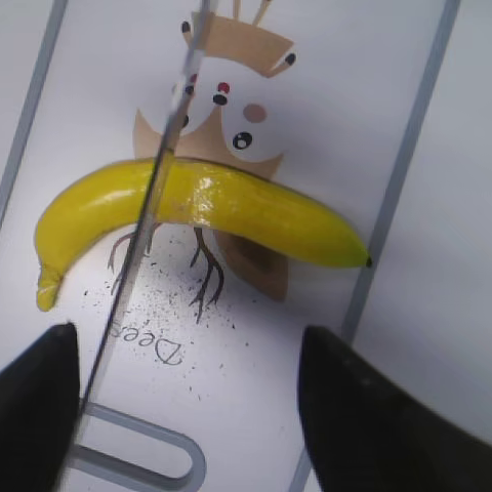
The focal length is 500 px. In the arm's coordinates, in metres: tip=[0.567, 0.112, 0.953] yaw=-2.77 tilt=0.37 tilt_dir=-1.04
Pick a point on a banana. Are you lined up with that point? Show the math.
Banana: at (210, 195)
Spot straight below the gripper: (202, 287)
Offset right in the picture ≈ 0.004 m
Offset up in the picture ≈ 0.051 m
Picture right, in the arm's axes = (cos(yaw), sin(yaw)) = (cos(-2.77), sin(-2.77)) = (-0.932, -0.363)
Picture up, in the arm's axes = (-sin(yaw), cos(yaw)) = (0.363, -0.932)
Move = offset right × picture right + offset up × picture up = 0.004 × (-0.932, -0.363) + 0.051 × (0.363, -0.932) = (0.015, -0.049) m
New position = tip + move = (0.567, 0.112) + (0.015, -0.049) = (0.582, 0.063) m
Length of the move = √(0.015² + (-0.049)²) = 0.051 m
Lined up (within 0.02 m)? 0.051 ≥ 0.02, so no
